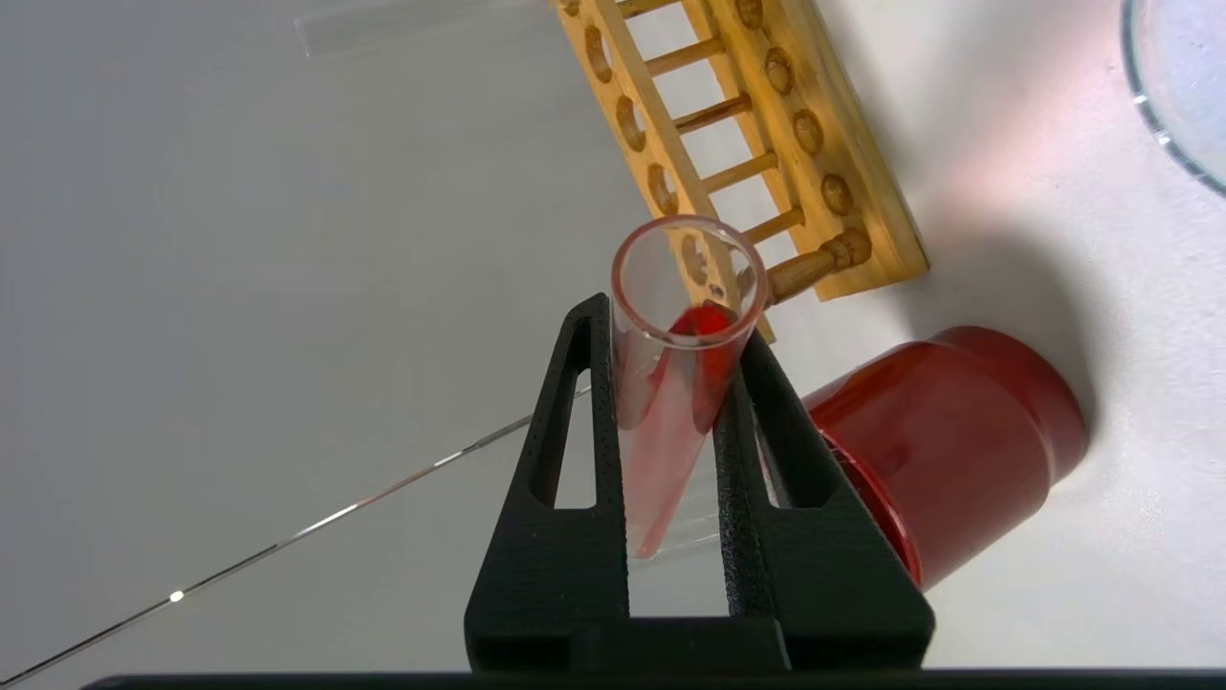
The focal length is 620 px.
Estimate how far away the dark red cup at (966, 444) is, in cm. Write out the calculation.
Actual span ≈ 7.3 cm
Edge pixels: (903, 344), (1017, 524)
Span in the image = √((1017 − 903)² + (524 − 344)²) = 213 px
Distance = focal length × actual span ÷ span in the image = 620 × 7.3 ÷ 213 = 21.2 cm
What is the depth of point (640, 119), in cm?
24.7
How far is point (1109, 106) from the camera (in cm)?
17.1
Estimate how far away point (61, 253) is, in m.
0.37
